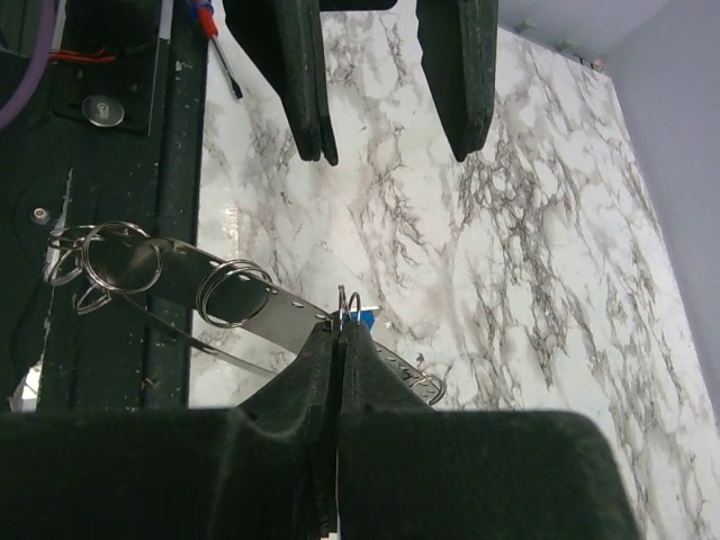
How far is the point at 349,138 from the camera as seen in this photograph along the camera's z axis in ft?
1.552

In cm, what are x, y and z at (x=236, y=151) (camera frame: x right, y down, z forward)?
(-11.7, -11.3, 40.7)

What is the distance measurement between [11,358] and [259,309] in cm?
23.3

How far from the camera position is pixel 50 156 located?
330 mm

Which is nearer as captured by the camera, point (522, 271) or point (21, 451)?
point (21, 451)

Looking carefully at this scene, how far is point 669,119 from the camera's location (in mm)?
726

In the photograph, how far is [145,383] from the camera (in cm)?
31.7

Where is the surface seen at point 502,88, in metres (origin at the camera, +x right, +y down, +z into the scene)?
(0.201, -0.268, 0.635)

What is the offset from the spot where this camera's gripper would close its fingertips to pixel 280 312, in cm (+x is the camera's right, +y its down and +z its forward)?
(-2.4, -0.5, 1.0)

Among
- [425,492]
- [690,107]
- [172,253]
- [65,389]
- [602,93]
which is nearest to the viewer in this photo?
[425,492]

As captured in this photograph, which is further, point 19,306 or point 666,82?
point 666,82

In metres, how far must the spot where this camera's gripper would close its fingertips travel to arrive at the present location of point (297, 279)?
0.250

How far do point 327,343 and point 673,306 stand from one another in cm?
72.4

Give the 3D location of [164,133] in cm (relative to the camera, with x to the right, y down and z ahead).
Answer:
(-17.5, -12.3, 38.6)

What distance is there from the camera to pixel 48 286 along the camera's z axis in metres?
0.305

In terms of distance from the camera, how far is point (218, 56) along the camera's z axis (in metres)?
0.430

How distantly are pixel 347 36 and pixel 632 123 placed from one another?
564 mm

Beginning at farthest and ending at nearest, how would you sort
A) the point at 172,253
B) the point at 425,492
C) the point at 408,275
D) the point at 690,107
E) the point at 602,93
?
the point at 602,93 → the point at 690,107 → the point at 408,275 → the point at 172,253 → the point at 425,492

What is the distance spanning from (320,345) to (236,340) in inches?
10.13

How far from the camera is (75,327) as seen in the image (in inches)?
12.02

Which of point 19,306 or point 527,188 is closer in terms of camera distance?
point 19,306

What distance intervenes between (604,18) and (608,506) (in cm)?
95.3

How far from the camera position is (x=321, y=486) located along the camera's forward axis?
58 mm

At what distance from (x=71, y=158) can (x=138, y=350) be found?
15.9cm

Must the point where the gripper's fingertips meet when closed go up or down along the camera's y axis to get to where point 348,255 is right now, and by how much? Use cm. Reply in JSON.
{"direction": "up", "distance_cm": 3.6}

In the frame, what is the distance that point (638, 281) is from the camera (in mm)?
638

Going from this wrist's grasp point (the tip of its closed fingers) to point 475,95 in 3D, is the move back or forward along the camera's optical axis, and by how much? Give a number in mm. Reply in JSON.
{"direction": "back", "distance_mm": 43}
